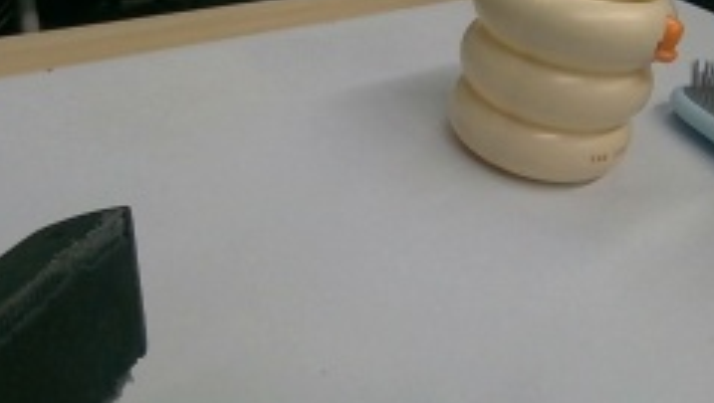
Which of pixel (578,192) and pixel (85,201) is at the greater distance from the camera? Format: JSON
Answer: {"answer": "pixel (578,192)"}
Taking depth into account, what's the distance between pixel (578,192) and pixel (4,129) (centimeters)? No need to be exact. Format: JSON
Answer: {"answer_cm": 29}
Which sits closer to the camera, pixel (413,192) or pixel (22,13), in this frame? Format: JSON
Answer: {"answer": "pixel (413,192)"}
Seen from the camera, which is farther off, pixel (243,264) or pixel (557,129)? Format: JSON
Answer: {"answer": "pixel (557,129)"}
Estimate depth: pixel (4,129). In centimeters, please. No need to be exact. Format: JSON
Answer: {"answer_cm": 32}
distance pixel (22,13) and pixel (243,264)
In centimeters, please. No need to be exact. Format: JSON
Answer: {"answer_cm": 148}
